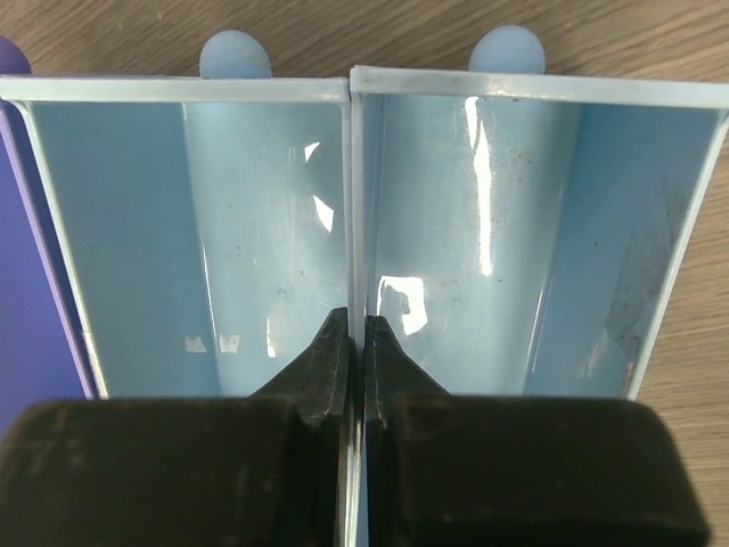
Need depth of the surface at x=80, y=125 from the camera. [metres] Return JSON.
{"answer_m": 0.114}
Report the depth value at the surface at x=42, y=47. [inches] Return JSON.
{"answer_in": 7.8}
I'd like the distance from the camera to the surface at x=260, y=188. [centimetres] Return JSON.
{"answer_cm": 17.2}
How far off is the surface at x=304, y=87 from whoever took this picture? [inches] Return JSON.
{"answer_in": 3.4}
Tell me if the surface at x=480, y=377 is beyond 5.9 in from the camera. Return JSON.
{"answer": true}
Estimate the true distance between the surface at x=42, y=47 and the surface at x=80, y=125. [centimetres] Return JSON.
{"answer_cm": 12.7}
